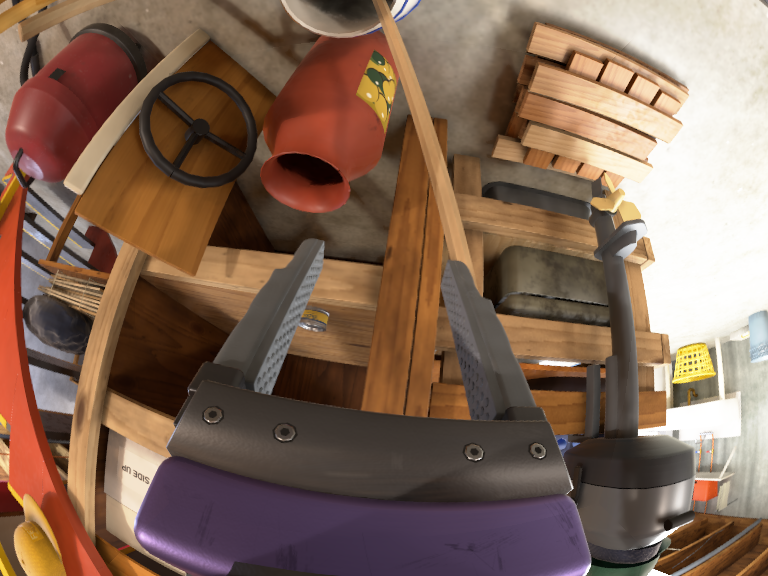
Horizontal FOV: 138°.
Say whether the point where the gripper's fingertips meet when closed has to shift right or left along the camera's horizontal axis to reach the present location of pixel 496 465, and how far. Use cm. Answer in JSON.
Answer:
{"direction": "right", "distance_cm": 2.2}

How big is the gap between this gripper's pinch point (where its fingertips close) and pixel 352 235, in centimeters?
133.8

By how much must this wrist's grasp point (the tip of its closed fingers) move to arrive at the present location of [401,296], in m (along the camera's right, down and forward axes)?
(0.033, 0.029, 0.426)

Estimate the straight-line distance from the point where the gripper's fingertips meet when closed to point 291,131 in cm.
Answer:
40.0

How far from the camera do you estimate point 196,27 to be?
533 mm

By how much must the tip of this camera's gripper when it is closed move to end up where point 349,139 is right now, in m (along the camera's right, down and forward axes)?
(-0.056, -0.227, 0.305)

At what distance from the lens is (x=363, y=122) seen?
47.1 centimetres

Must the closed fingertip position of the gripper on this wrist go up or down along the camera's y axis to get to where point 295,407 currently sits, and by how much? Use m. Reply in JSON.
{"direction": "down", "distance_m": 0.037}

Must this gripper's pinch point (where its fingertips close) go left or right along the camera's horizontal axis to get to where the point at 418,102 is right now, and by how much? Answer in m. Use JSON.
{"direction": "right", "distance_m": 0.033}

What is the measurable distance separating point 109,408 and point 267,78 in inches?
37.65

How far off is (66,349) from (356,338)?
99.9 cm

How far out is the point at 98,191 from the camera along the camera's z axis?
1.303ft

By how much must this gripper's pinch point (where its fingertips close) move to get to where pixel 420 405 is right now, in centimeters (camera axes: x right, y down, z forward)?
(6.2, 21.4, 35.0)

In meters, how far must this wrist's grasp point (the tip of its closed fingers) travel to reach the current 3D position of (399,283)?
0.437

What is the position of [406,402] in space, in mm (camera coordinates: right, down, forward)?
(39, 197, 522)

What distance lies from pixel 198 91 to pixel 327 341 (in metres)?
0.844

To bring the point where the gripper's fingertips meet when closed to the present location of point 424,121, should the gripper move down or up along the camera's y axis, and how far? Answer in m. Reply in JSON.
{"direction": "up", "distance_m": 0.142}

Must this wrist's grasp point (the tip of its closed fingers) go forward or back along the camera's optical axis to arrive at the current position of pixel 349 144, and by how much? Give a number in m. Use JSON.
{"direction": "forward", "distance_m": 0.310}

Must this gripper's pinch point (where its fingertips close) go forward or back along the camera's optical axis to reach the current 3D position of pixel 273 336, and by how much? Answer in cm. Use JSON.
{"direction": "back", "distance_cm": 7.5}

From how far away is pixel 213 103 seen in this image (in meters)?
0.607
